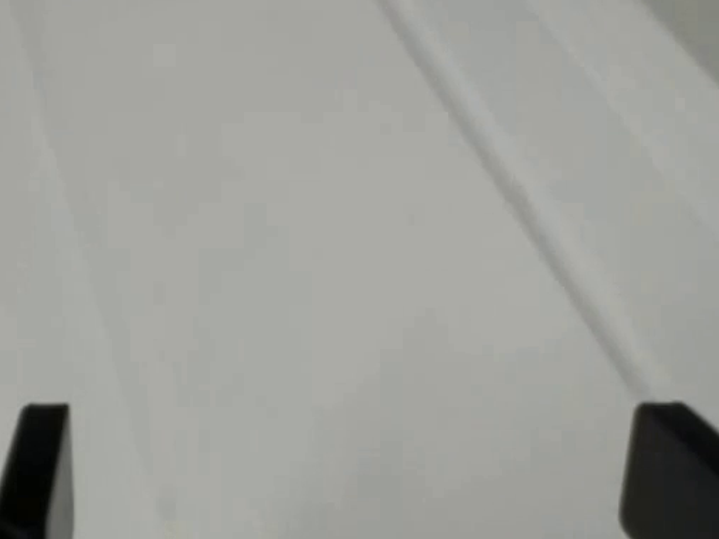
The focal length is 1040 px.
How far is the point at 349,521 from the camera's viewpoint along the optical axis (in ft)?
0.994

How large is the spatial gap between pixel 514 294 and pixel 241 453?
0.103m

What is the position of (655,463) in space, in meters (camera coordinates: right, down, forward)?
(0.042, 0.028, 0.161)

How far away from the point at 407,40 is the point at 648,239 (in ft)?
0.392

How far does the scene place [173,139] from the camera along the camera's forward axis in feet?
1.253

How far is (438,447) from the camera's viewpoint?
31.8 centimetres

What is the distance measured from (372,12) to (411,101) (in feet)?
0.162

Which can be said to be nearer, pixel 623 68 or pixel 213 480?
pixel 213 480

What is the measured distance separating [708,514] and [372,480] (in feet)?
0.562

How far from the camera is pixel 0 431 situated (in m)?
0.312

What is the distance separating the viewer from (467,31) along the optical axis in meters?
0.418

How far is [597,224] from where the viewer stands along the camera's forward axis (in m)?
0.367

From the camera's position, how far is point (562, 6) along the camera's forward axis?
0.427 metres

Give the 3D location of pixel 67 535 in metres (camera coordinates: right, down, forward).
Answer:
(-0.040, 0.037, 0.138)

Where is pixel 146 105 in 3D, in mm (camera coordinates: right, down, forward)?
(-81, -63, 391)

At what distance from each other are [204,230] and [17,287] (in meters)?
0.068

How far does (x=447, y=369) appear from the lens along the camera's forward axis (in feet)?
1.091

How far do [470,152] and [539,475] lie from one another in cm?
12.2

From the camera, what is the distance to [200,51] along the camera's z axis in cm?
40.7
